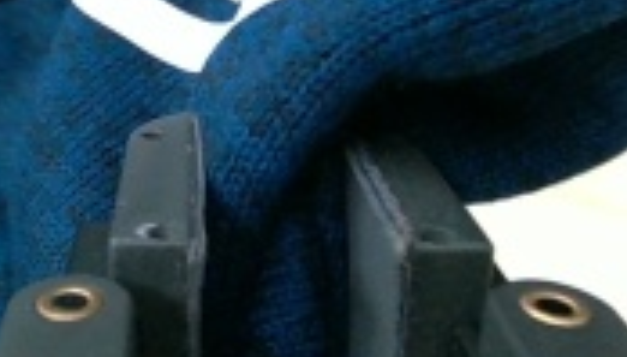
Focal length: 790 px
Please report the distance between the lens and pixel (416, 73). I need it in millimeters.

86

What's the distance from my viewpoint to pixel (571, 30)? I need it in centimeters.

8.6

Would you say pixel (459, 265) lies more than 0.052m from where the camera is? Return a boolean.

True

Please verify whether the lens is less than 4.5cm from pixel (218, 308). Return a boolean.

False

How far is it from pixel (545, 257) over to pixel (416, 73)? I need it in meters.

0.223

